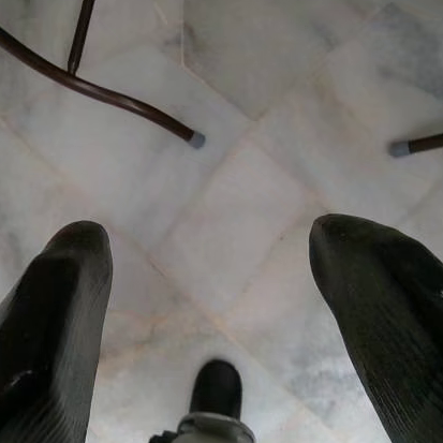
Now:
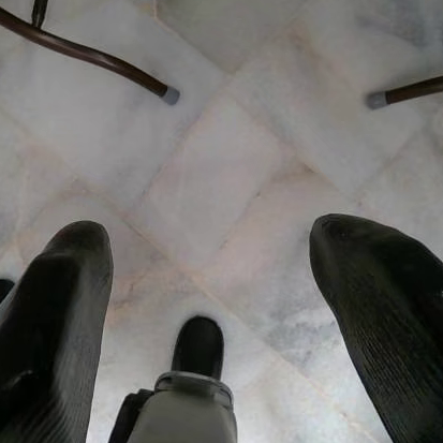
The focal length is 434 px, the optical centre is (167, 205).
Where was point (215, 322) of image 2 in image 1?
[233, 366]
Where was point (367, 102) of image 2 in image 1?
[390, 150]
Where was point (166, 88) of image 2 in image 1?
[192, 132]
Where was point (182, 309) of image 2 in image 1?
[203, 352]
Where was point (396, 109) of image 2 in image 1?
[419, 159]
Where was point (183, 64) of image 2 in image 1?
[209, 110]
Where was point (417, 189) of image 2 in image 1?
[442, 238]
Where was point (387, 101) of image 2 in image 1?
[410, 150]
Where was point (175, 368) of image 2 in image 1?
[194, 411]
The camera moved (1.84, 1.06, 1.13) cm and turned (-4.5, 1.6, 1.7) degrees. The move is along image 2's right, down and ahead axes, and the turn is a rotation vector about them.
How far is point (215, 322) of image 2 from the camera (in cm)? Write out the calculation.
In image 1: (233, 366)
Lens distortion: small
Without the rotation = (233, 366) rotated by (4.5, -1.6, -1.7) degrees = (223, 326)
Parallax in x = 223 − 215 = 8 px, too small to triangulate
Depth by eye ≈ 63.7 cm
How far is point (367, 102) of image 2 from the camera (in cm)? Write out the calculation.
In image 1: (390, 150)
Lens distortion: small
Without the rotation = (390, 150) rotated by (4.5, -1.6, -1.7) degrees = (376, 110)
Parallax in x = 376 − 367 = 9 px, too small to triangulate
Depth by eye ≈ 68.4 cm
